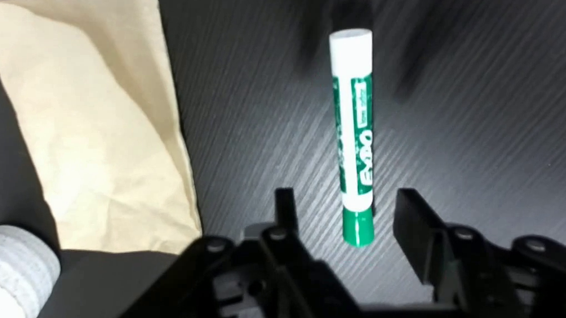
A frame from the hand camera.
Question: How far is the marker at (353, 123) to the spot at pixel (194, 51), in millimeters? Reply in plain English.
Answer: The straight-line distance between the marker at (353, 123) and the spot at pixel (194, 51) is 91 millimeters.

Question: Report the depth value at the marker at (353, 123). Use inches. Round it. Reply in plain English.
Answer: The z-distance from the camera to the marker at (353, 123) is 7 inches.

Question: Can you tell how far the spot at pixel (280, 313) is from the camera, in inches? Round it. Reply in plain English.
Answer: The spot at pixel (280, 313) appears at a camera distance of 4 inches.

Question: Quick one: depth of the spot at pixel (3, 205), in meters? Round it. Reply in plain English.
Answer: From the lens, the spot at pixel (3, 205) is about 0.30 meters away.

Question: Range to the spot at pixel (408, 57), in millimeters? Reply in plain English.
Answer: Relative to the camera, the spot at pixel (408, 57) sits at a depth of 191 millimeters.

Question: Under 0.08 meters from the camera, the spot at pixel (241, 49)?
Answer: No.

